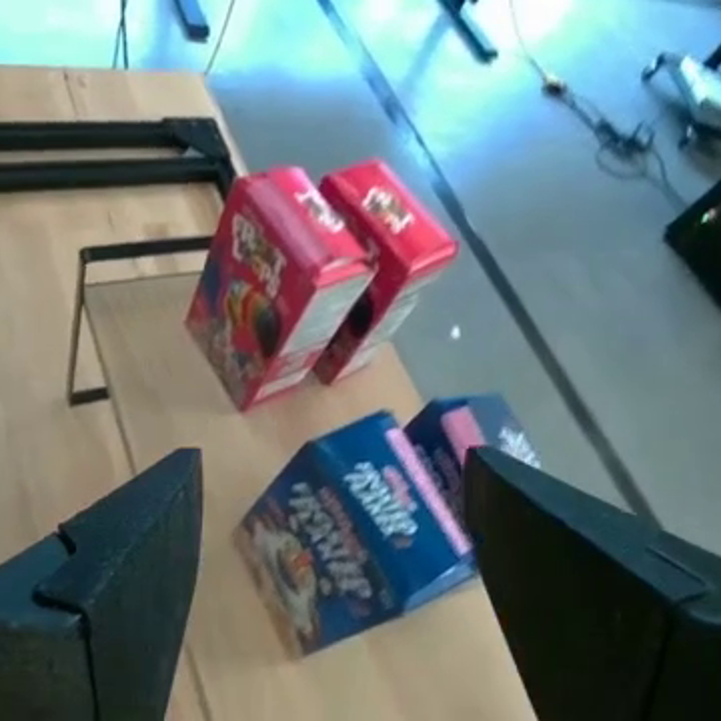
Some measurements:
The way the red boxes seen at (309, 271) must go, vertically in the frame, to land at the blue boxes seen at (379, 509) is down.
The correct sideways move for the gripper to avoid the blue boxes seen at (379, 509) is to the left.
